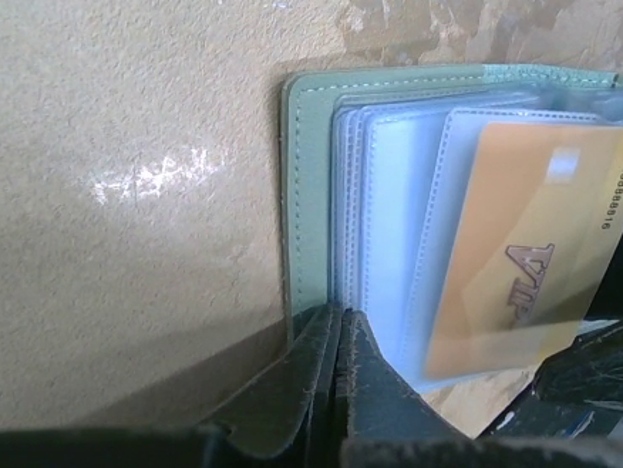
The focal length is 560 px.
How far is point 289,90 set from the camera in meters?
0.122

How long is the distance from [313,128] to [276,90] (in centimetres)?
1.2

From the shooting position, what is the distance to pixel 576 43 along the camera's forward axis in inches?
8.01

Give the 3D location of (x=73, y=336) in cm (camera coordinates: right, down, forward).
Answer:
(-4.5, 2.0, 11.1)

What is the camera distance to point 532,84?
0.144 metres

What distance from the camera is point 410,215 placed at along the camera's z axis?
0.457 feet

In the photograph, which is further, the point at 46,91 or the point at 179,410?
the point at 179,410

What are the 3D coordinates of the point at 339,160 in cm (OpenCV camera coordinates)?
(0.7, -1.7, 12.8)

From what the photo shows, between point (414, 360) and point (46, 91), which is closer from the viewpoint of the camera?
point (46, 91)

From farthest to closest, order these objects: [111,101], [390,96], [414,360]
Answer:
[414,360] > [390,96] > [111,101]

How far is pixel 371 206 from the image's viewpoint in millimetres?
136

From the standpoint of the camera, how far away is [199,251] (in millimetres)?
124

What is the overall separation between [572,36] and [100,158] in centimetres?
17.8

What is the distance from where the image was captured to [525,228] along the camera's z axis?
145 mm

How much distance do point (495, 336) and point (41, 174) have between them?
0.128 metres

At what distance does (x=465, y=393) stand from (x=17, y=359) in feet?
0.562

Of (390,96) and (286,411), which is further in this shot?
(390,96)

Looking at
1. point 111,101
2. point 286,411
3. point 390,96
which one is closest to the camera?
point 286,411

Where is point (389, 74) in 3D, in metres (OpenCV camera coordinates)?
(0.019, -0.038, 0.131)

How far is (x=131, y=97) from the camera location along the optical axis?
0.105 meters

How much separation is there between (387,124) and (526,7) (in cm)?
8.9

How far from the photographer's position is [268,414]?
8.0cm

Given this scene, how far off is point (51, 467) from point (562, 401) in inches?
5.59
